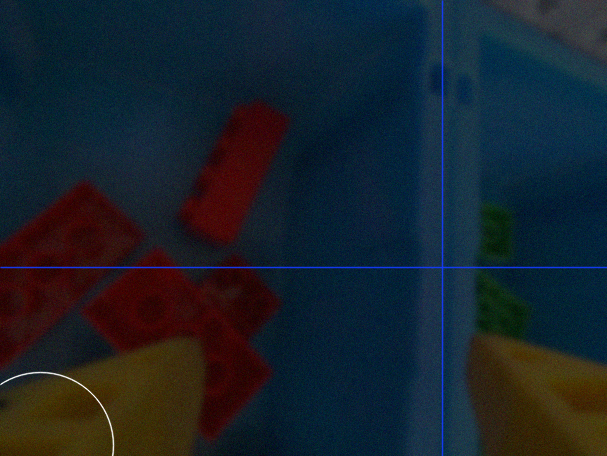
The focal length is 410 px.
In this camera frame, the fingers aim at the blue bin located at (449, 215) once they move up.
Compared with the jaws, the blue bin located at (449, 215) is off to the right.
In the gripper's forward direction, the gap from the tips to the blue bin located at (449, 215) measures 0.04 m.
